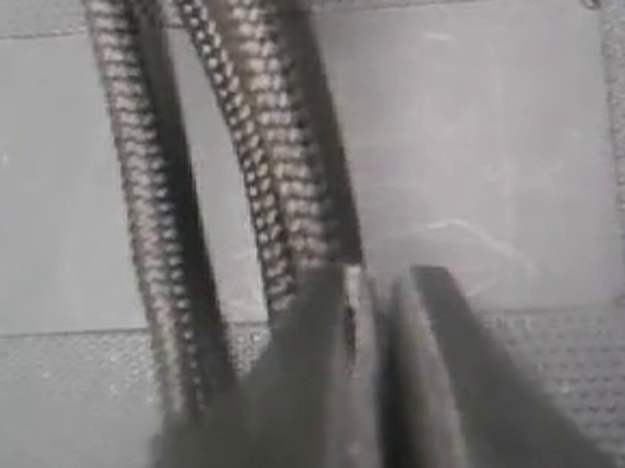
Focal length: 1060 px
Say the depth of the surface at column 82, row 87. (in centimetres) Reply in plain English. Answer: The camera is 15.7 cm from the surface at column 82, row 87.
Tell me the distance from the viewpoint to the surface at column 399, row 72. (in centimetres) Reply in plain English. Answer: The depth is 14.8 cm.
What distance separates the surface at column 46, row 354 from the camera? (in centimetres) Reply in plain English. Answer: 15.4 cm from the camera.
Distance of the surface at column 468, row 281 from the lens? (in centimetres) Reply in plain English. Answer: I'd say 14.1 cm.
